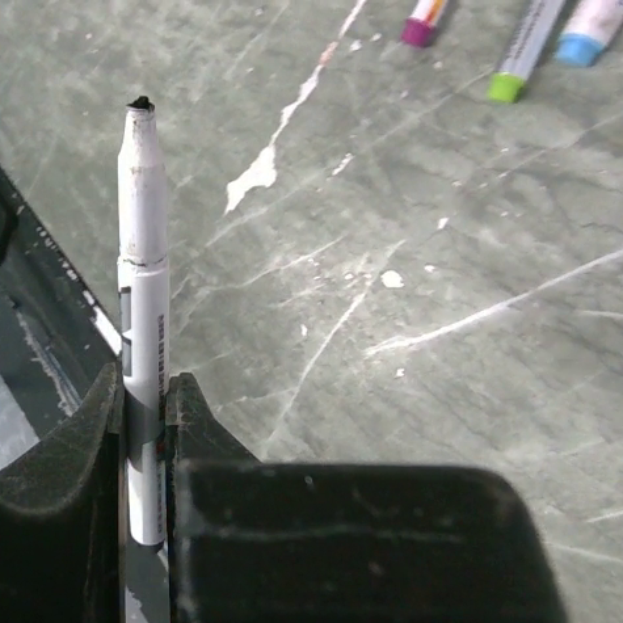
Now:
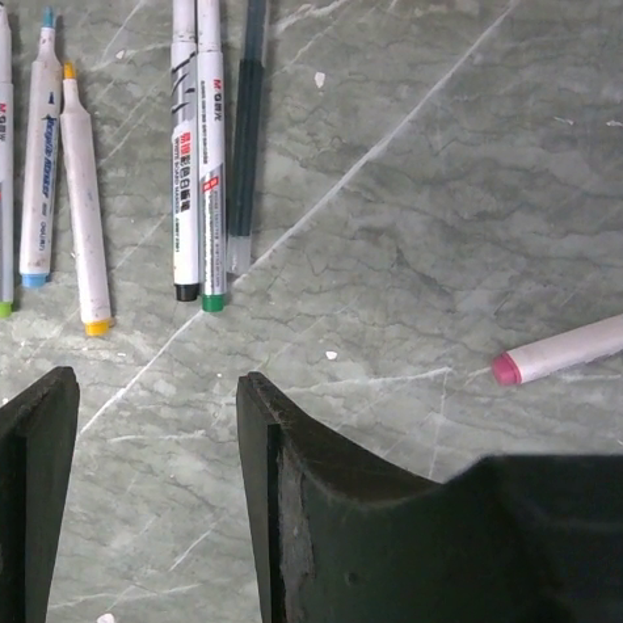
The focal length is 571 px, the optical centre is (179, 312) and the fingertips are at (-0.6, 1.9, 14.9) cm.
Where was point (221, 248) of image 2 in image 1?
out of view
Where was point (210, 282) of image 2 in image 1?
out of view
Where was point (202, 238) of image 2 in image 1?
out of view
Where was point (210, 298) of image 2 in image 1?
out of view
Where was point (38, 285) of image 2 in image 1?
[580, 62]
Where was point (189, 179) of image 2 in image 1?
out of view
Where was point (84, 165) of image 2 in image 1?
out of view
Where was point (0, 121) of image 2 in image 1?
out of view
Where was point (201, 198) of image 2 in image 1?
out of view
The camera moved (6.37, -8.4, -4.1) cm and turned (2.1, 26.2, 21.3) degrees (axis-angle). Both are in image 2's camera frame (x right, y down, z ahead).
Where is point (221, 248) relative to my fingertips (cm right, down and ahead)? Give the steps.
In image 1: out of view, so can't triangulate
Estimated depth ≈ 22.9 cm
Right of the camera = (x - centre x) × depth / focal length = (221 - 179) × 22.9 / 571 = 1.7 cm
Down from the camera = (y - centre y) × depth / focal length = (248 - 312) × 22.9 / 571 = -2.6 cm
Offset = (right, down, depth) - fingertips = (1.7, -2.6, 22.9) - (-0.6, 1.9, 14.9) = (2.3, -4.5, 8.0) cm
Between the fingers? no
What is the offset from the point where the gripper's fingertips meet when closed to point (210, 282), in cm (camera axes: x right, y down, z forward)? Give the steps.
In image 1: out of view, so can't triangulate
Estimated depth ≈ 23.1 cm
Right of the camera = (x - centre x) × depth / focal length = (210 - 179) × 23.1 / 571 = 1.3 cm
Down from the camera = (y - centre y) × depth / focal length = (282 - 312) × 23.1 / 571 = -1.2 cm
Offset = (right, down, depth) - fingertips = (1.3, -1.2, 23.1) - (-0.6, 1.9, 14.9) = (1.9, -3.1, 8.2) cm
Between the fingers? no
